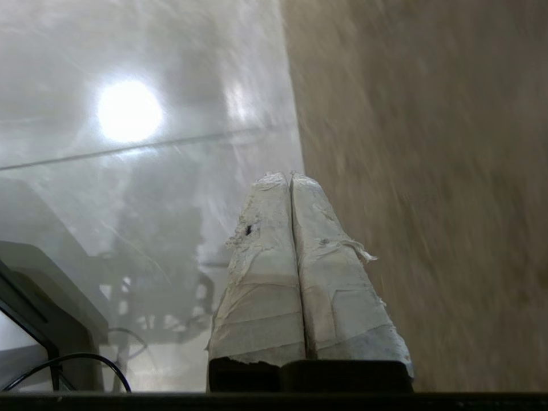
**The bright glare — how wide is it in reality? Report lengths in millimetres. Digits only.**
98

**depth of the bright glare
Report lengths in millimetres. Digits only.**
602

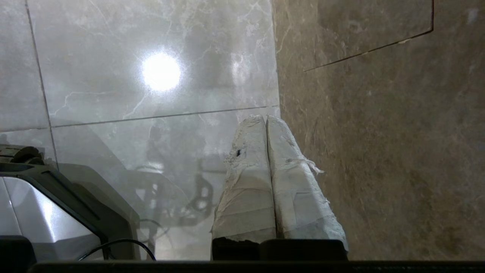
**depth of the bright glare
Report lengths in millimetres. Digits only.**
599

